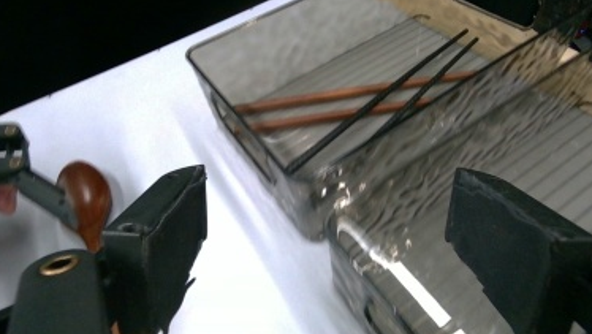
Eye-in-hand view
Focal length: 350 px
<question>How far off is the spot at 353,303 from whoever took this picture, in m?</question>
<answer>0.184 metres</answer>
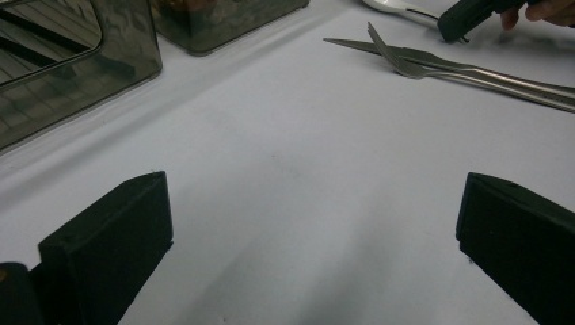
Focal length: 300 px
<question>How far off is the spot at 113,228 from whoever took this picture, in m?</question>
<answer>0.061 metres</answer>
